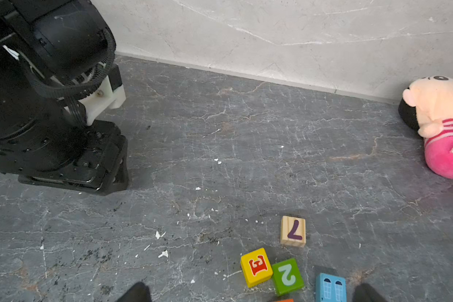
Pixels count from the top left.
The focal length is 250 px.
> Would the green block at [289, 283] go between two walls 2.6 in apart? (yes/no)
Yes
